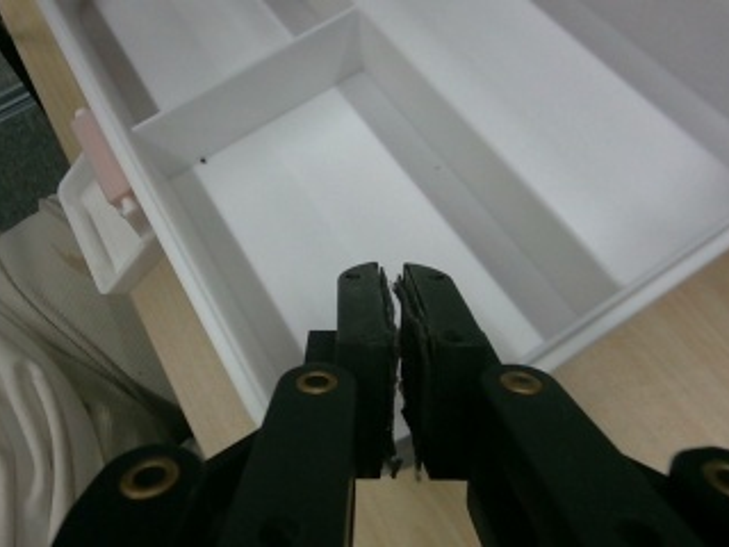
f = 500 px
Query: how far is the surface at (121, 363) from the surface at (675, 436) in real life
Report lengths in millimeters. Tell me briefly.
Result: Just about 325 millimeters.
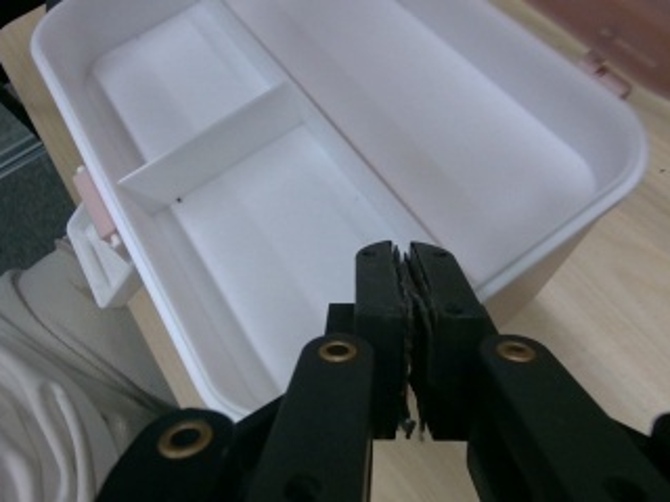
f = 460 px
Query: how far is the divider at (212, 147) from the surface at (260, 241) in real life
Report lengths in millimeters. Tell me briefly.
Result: Just about 42 millimeters.
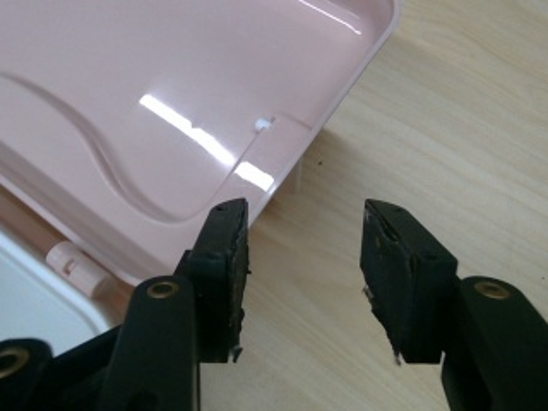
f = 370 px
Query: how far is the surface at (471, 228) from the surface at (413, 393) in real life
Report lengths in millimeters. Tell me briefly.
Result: Just about 105 millimeters.
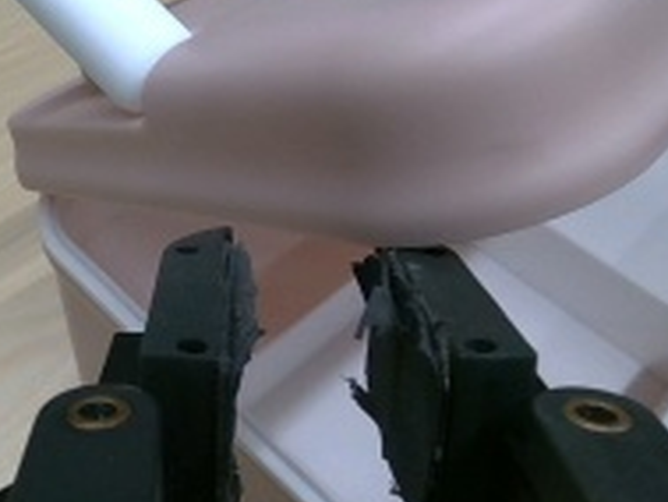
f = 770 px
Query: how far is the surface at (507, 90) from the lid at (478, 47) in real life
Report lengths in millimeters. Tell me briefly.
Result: Just about 6 millimeters.
